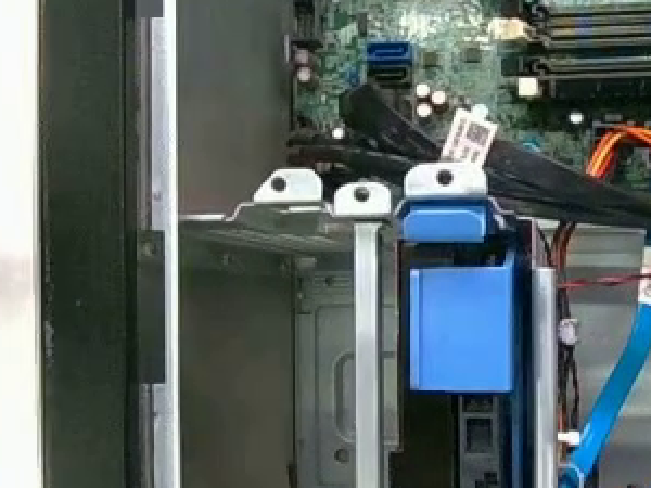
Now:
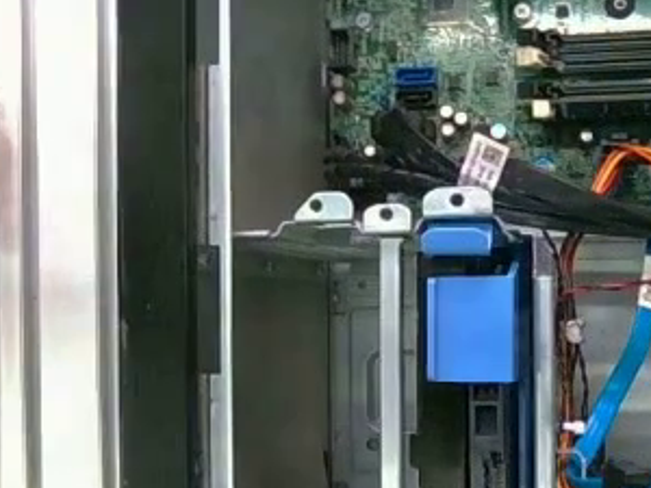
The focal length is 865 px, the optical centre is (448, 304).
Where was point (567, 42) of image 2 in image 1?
[554, 15]
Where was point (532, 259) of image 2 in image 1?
[531, 247]
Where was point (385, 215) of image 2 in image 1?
[360, 196]
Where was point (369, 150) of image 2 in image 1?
[338, 133]
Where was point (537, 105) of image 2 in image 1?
[523, 83]
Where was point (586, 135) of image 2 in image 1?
[576, 117]
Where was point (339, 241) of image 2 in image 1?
[305, 229]
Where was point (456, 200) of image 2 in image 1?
[444, 178]
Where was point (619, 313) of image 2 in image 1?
[615, 311]
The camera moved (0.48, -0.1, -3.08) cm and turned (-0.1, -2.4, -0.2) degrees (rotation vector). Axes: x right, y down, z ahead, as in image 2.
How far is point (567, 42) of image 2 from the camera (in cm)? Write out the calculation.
In image 1: (554, 15)
Lens distortion: small
Without the rotation = (554, 15) rotated by (0.1, 2.4, 0.2) degrees = (592, 12)
Shift in y = 12 − 42 = -30 px
Pixels from centre = 12 − 304 = -292 px
Depth = (focal length × move down − pixels from centre × move ahead) ÷ shift = (865 × (-0.1) − (-292) × (-3.08)) ÷ (-30) = (-86.5 − 899.36) ÷ (-30) = -985.86 ÷ (-30) = 32.9 cm
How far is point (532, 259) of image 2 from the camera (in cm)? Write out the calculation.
In image 1: (531, 247)
Lens distortion: small
Without the rotation = (531, 247) rotated by (0.1, 2.4, 0.2) degrees = (568, 246)
Shift in x = 568 − 532 = 36 px
Pixels from centre = 568 − 448 = 120 px
Depth = (focal length × move right − pixels from centre × move ahead) ÷ shift = (865 × 0.48 − 120 × (-3.08)) ÷ 36 = (415.2 − (-369.6)) ÷ 36 = 784.8 ÷ 36 = 21.8 cm
